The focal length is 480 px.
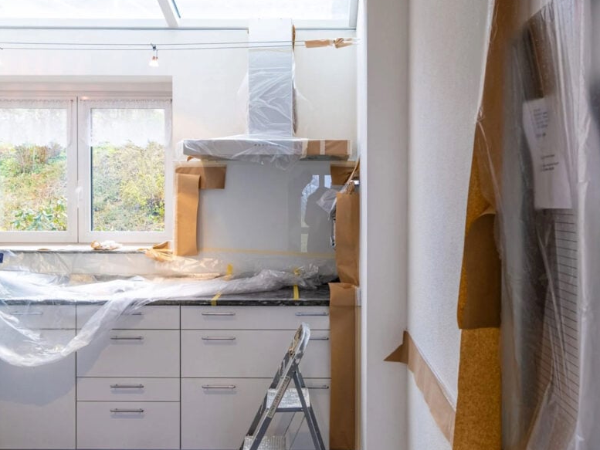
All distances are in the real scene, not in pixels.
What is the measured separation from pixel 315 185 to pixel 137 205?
1185 millimetres

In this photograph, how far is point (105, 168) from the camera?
3173 millimetres

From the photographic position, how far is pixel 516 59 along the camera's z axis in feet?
2.32

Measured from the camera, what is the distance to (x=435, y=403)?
130cm

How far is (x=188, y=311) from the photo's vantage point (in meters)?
2.41

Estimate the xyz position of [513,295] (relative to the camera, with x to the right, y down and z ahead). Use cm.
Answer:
(33, 11, 75)

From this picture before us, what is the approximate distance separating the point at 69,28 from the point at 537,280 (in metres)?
3.15

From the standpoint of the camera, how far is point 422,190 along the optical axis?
1575 millimetres

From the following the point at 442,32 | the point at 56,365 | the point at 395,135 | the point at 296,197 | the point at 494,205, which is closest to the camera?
the point at 494,205

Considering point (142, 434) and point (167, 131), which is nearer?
point (142, 434)

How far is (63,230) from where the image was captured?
3.17 metres

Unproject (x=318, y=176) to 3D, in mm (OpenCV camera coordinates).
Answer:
(114, -298, 2936)

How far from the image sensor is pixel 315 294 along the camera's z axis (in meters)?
2.56

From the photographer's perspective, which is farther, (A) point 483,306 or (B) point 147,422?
(B) point 147,422

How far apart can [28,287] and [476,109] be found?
243cm

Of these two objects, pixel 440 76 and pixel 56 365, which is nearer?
pixel 440 76

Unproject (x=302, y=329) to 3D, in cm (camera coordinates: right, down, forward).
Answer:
(1, 45, 207)

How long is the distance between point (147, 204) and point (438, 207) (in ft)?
7.54

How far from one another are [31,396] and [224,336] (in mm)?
995

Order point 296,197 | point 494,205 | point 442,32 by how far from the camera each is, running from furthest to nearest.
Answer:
1. point 296,197
2. point 442,32
3. point 494,205

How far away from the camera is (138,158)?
3.17 metres

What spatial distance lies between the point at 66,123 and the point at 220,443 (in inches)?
87.0

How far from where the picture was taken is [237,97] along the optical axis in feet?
9.41
